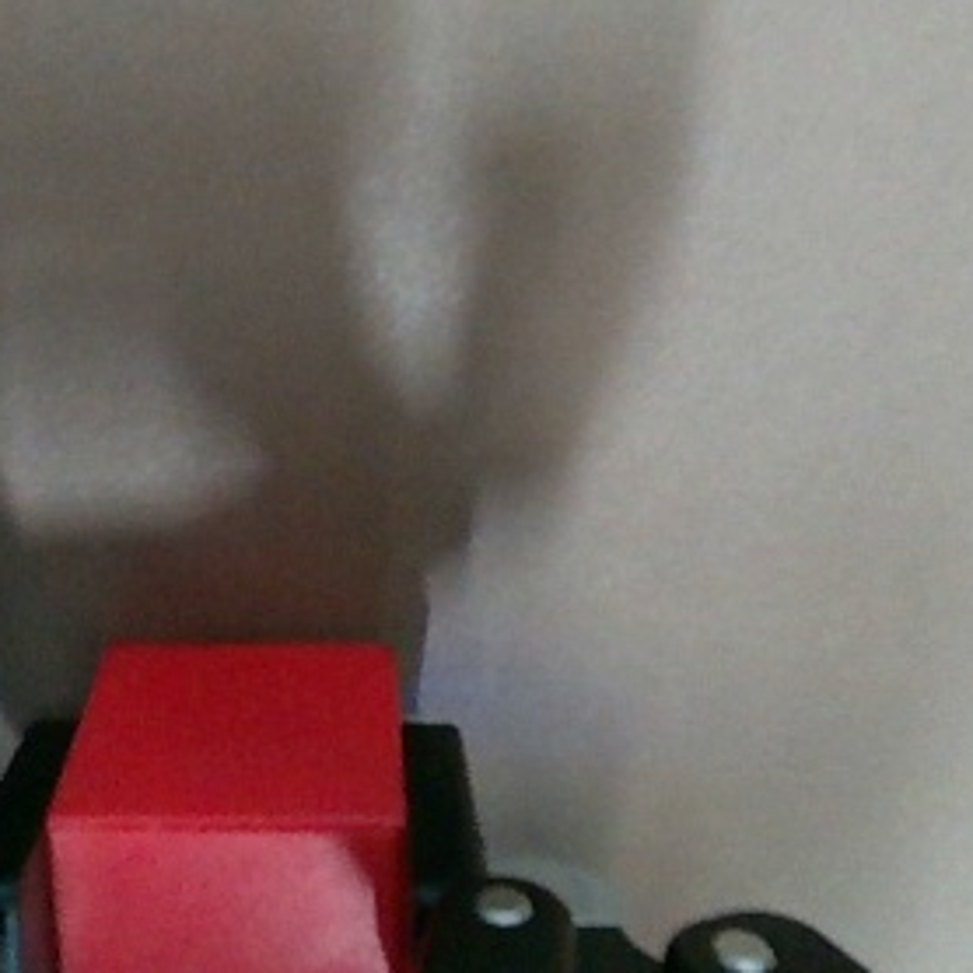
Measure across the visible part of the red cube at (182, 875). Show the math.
Actual span ≈ 3.3 cm
Endpoints: (54, 875), (407, 875)
Apparent span = 407 - 54 = 353 px
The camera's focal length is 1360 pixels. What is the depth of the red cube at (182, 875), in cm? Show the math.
Distance from the camera = focal length × actual span / apparent span = 1360 × 3.3 / 353 = 12.7 cm
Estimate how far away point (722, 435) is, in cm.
15.6
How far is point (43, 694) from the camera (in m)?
0.169
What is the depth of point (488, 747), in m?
0.176
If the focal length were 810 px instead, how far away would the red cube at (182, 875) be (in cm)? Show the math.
Distance from the camera = focal length × actual span / apparent span = 810 × 3.3 / 353 = 7.6 cm
